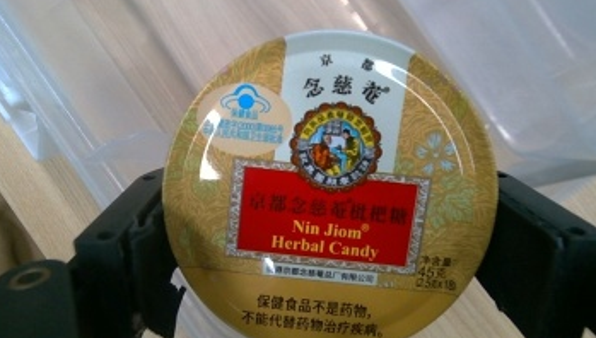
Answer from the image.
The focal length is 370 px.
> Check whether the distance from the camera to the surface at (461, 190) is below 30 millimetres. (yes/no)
No.
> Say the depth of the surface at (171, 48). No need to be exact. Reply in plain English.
The depth is 217 millimetres.
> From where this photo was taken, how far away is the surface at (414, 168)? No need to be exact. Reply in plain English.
Maybe 65 millimetres.
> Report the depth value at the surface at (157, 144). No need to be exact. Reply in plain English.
217 millimetres, roughly.
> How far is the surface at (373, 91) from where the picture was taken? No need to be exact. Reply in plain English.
62 millimetres from the camera.
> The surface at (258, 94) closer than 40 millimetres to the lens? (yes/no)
No.
